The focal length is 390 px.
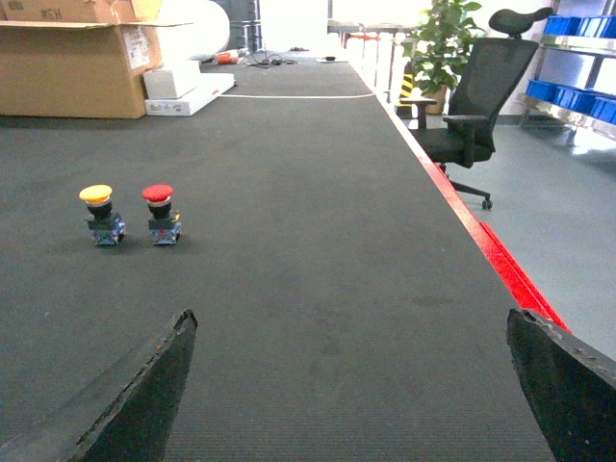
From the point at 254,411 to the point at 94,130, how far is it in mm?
992

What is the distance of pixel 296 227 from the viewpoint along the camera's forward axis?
0.589m

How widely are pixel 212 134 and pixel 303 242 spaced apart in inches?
23.41

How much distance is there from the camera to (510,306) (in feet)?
1.427

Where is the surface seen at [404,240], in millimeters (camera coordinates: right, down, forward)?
(130, 1, 564)

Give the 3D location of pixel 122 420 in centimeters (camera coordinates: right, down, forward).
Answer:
(-3.4, 3.2, 6.8)

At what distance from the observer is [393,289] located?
0.461 metres

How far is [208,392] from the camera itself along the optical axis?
0.336 meters

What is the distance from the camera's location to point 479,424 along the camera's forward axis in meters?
0.313

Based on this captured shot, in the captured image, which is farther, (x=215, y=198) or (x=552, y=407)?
(x=215, y=198)

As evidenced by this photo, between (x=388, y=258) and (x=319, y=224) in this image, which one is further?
(x=319, y=224)

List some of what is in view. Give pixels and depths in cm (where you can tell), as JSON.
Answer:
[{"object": "red strip", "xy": [500, 261], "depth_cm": 51.8}, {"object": "office chair", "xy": [476, 91]}]

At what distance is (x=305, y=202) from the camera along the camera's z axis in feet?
2.195

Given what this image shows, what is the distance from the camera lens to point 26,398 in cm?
32.8

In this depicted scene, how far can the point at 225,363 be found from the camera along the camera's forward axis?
362mm

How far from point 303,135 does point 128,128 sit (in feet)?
1.564

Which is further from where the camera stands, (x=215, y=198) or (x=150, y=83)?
(x=150, y=83)

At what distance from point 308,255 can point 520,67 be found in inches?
78.34
